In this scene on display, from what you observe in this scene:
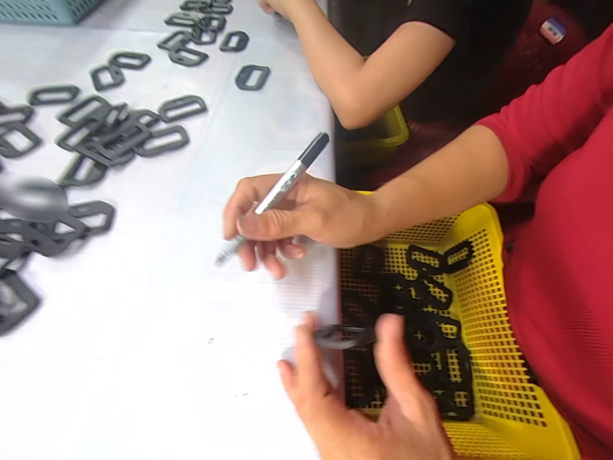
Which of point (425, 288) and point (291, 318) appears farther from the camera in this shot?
point (425, 288)

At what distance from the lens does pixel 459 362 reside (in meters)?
0.369

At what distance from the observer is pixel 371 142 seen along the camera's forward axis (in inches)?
21.23

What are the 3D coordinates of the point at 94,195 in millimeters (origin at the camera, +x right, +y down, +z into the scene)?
(-231, -38, 285)

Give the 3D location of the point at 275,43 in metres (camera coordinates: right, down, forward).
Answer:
(-0.053, -0.318, 0.447)

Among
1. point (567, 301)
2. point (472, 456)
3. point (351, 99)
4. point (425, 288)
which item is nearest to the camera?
point (567, 301)

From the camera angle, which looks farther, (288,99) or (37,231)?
(288,99)

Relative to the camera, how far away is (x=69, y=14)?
45.4cm

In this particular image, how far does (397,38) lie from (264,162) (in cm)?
23.6

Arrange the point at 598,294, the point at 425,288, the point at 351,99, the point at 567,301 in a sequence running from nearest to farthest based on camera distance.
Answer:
1. the point at 598,294
2. the point at 567,301
3. the point at 351,99
4. the point at 425,288

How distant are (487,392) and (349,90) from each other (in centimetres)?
42.1

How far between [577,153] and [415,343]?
0.290 meters

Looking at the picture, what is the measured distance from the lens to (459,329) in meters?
0.382

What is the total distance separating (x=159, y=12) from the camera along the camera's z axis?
0.485m

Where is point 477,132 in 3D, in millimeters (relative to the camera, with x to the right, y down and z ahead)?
(179, -101, 274)

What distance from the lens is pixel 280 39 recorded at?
45.4 centimetres

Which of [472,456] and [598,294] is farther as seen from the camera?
[472,456]

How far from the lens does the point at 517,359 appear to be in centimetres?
29.8

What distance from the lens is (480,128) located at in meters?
0.279

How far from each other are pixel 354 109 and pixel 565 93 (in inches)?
8.12

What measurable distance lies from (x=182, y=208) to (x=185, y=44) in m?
0.341

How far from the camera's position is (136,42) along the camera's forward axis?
44.6 cm

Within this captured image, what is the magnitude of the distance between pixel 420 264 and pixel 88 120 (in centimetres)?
52.1
